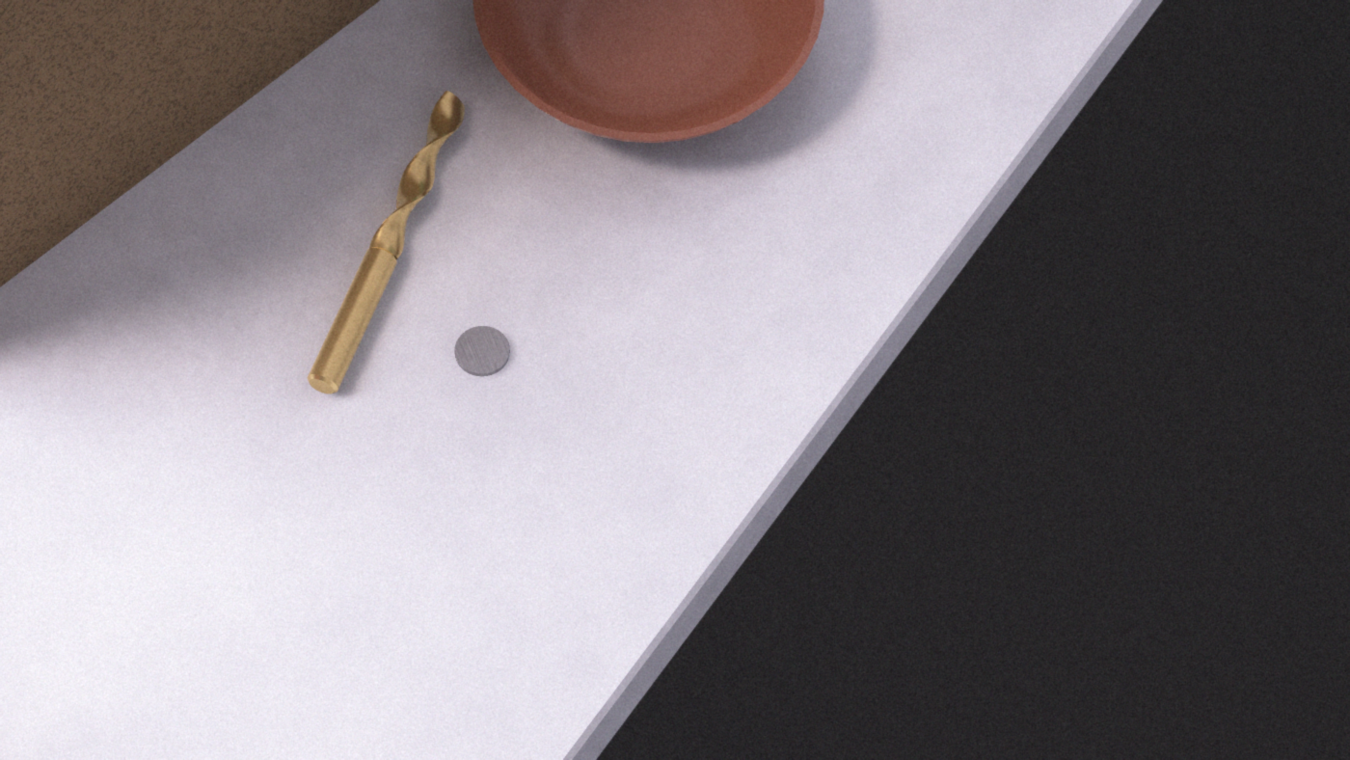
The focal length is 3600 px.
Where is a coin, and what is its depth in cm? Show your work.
Position in the image: (482, 351)
Edge pixels: (454, 351), (509, 351)
Apparent span = 509 - 454 = 55 px
Actual span: about 1.8 cm
Depth = focal length * actual span / apparent span = 3600 * 1.8 / 55 = 117.8 cm
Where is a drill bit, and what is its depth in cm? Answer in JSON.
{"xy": [383, 253], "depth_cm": 119.7}
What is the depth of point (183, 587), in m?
1.150
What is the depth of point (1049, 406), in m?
2.191
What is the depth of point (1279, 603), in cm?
213.1
